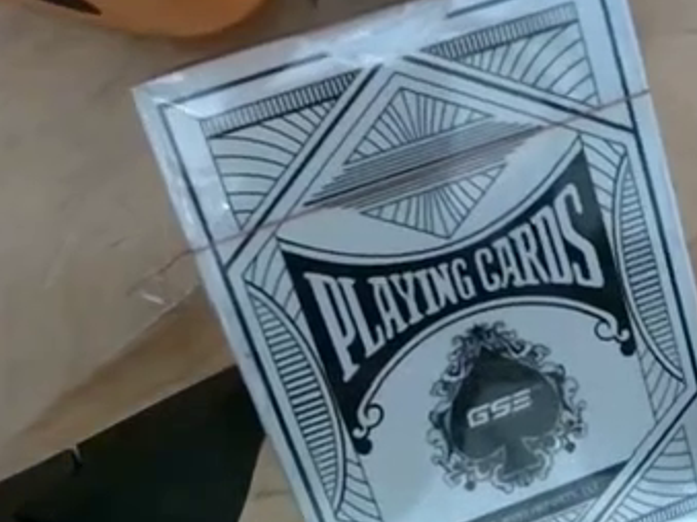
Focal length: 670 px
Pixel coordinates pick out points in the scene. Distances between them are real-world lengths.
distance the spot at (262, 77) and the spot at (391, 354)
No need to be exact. roughly 4 cm
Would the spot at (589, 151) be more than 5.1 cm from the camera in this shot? yes
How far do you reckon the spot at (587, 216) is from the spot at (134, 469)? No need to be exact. roughly 6 cm
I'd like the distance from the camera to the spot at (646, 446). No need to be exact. roughly 9 cm
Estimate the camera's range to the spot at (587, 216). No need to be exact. roughly 8 cm
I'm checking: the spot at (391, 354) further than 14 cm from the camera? no
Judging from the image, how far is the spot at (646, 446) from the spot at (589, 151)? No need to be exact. roughly 4 cm
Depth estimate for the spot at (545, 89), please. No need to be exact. roughly 8 cm
